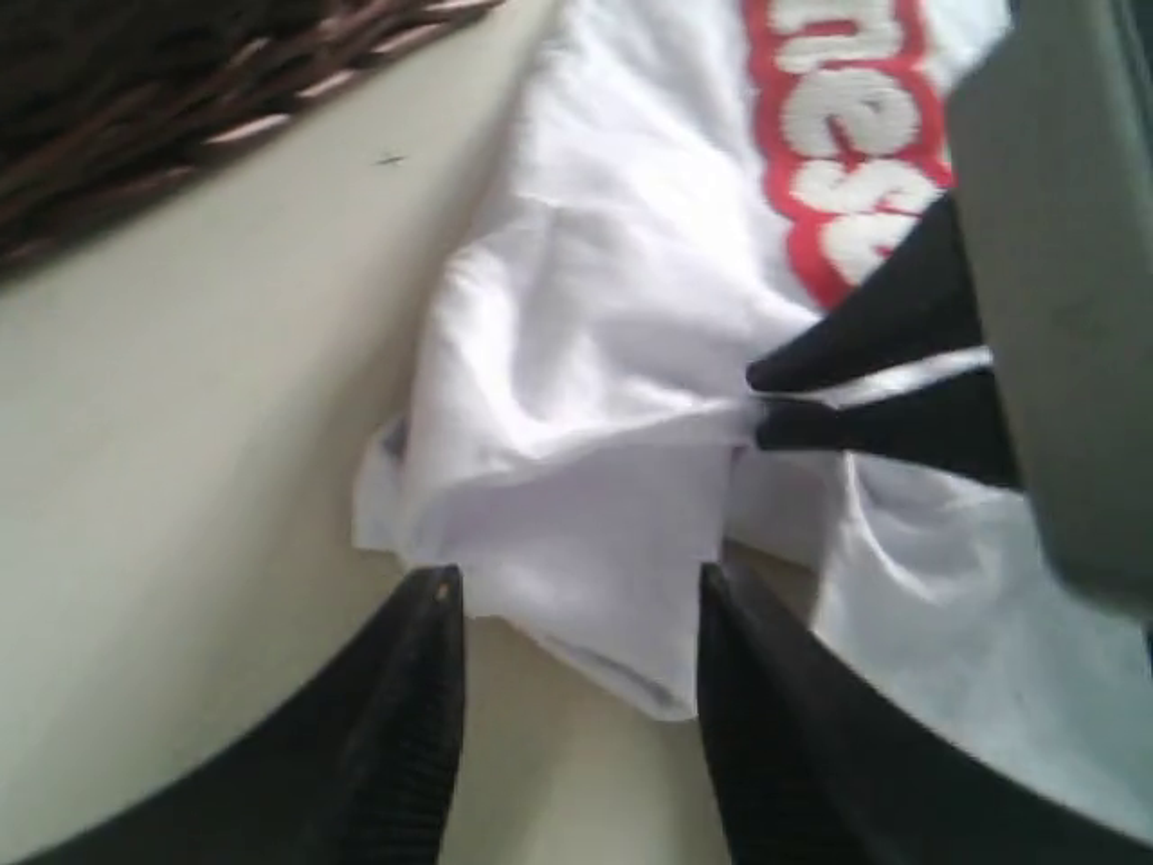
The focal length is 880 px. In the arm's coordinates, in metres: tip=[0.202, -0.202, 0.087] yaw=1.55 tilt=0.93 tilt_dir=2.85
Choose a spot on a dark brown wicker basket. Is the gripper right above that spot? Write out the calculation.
Dark brown wicker basket: pixel (127, 94)
Where the gripper would land: (424, 745)
Gap right in the image ≈ -0.095 m
Gap up in the image ≈ 0.149 m
Image right, in the arm's axes = (cos(yaw), sin(yaw)) = (cos(1.55), sin(1.55)) = (0.021, 1.000)
Image up, in the arm's axes = (-sin(yaw), cos(yaw)) = (-1.000, 0.021)
Move = gap right * image right + gap up * image up = -0.095 * (0.021, 1.000) + 0.149 * (-1.000, 0.021) = (-0.151, -0.092) m
New position = tip + move = (0.202, -0.202) + (-0.151, -0.092) = (0.051, -0.294) m
Length of the move = sqrt((-0.151)^2 + (-0.092)^2) = 0.177 m
Lined up (within 0.02 m)? 0.177 >= 0.02, so no
